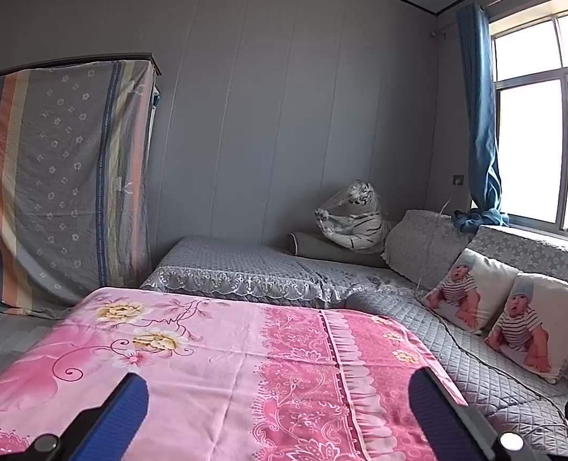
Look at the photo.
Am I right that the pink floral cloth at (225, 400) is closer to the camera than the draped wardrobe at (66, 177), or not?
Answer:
Yes.
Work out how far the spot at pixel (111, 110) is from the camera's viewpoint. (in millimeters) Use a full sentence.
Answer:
From the lens, the spot at pixel (111, 110) is about 1674 millimeters away.
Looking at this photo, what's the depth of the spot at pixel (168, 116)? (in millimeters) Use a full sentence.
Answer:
From the viewpoint of this photo, the spot at pixel (168, 116) is 2239 millimeters away.
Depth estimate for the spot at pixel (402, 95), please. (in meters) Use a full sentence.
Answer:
In this image, the depth of the spot at pixel (402, 95) is roughly 2.557 meters.
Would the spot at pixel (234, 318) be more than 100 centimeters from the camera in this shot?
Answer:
No.
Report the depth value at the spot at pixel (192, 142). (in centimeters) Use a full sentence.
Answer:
The distance from the camera to the spot at pixel (192, 142) is 230.3 centimeters.
